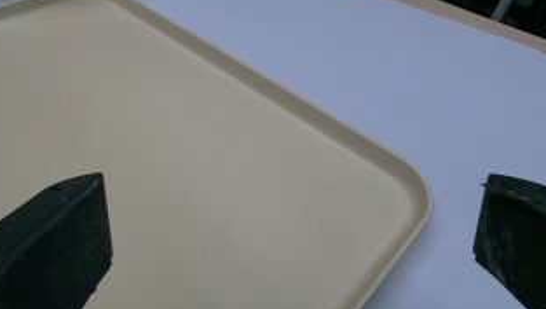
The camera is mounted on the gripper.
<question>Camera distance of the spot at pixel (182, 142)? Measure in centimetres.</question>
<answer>24.4 centimetres.</answer>
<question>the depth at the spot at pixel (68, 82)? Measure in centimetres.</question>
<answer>27.7 centimetres.</answer>
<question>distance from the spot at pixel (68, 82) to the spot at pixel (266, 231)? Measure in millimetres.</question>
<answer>190 millimetres.</answer>
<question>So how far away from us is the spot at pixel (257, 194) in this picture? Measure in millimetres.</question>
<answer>220 millimetres.</answer>
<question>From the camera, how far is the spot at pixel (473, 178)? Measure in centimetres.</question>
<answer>24.6 centimetres.</answer>
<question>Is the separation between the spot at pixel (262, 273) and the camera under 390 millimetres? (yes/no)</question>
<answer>Yes.</answer>
